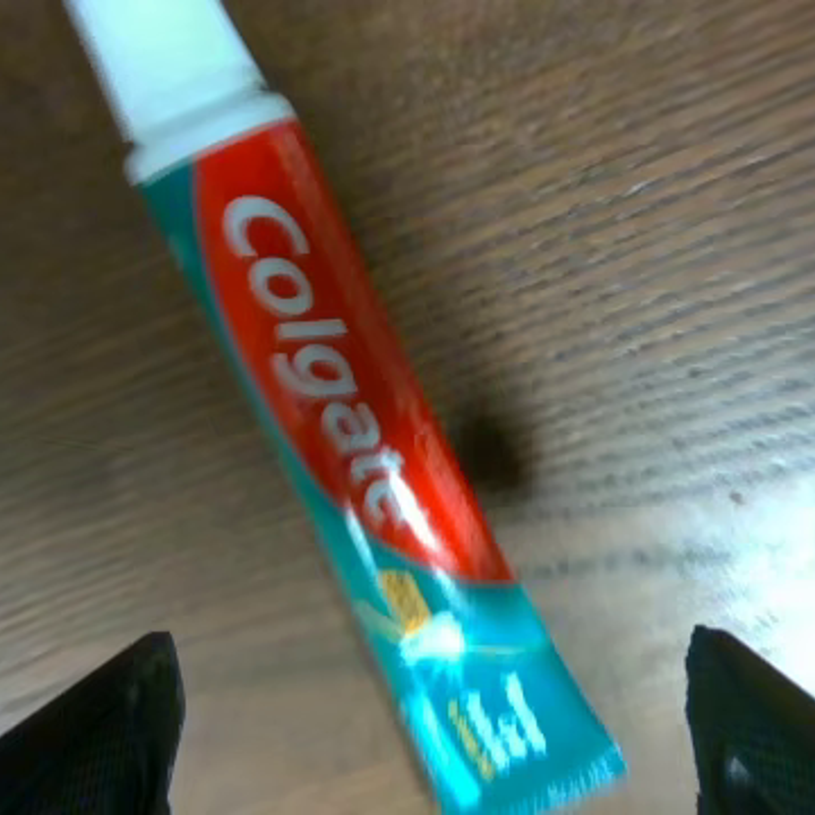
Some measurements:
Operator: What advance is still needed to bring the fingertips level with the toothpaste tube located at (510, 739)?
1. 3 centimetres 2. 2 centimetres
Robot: 2
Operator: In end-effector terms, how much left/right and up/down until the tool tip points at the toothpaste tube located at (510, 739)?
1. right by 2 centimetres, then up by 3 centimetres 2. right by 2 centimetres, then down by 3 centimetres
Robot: 2
